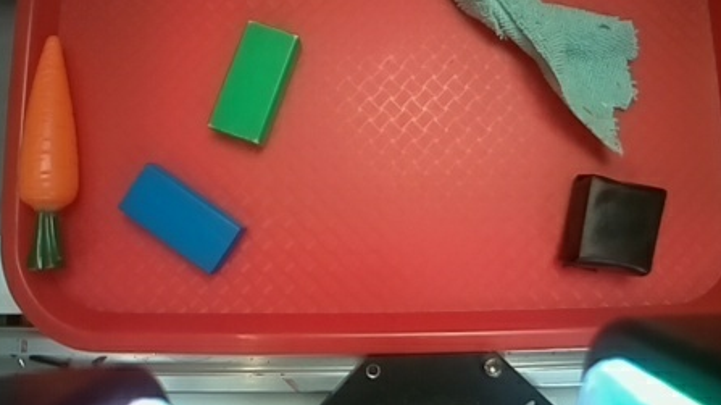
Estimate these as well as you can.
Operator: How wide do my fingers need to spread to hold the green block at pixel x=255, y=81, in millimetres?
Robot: approximately 30 mm
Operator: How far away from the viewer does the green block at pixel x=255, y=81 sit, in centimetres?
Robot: approximately 27.5 cm
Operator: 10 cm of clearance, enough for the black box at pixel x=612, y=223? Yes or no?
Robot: yes
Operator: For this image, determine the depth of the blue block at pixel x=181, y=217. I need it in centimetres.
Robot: approximately 27.2 cm
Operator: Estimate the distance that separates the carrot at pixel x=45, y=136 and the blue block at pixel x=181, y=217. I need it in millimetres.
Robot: approximately 83 mm
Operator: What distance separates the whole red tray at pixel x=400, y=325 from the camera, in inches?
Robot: approximately 10.5 in
